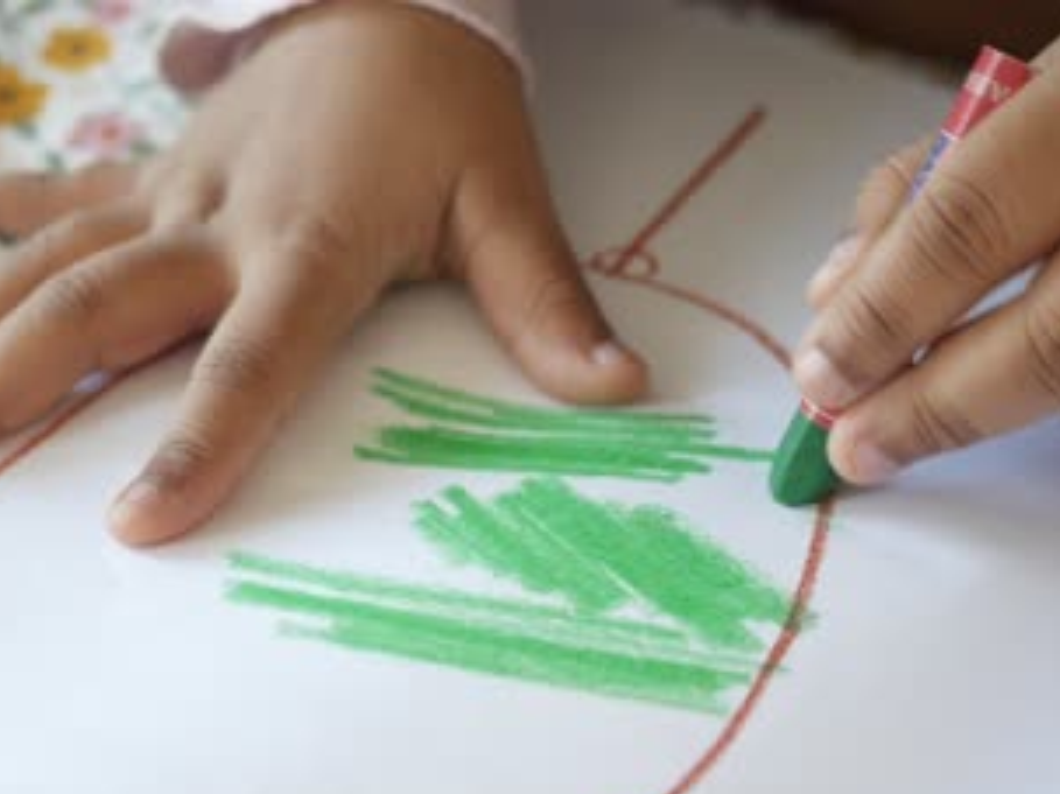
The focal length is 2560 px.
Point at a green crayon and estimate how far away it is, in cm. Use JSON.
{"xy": [813, 421], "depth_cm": 34.9}
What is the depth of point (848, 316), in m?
0.338
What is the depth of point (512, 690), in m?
0.330
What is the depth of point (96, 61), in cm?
45.0
